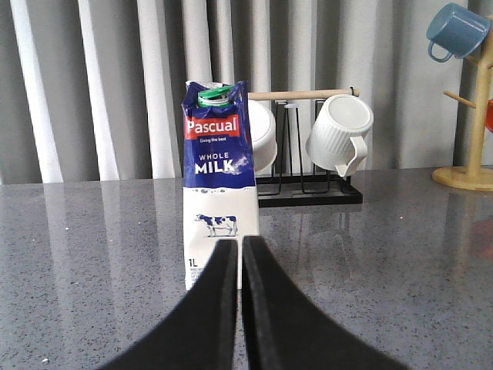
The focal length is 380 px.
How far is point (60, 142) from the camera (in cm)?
74.8
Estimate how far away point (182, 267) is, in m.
0.42
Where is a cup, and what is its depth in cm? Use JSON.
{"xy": [336, 146], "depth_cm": 55.7}
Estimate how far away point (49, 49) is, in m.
0.71
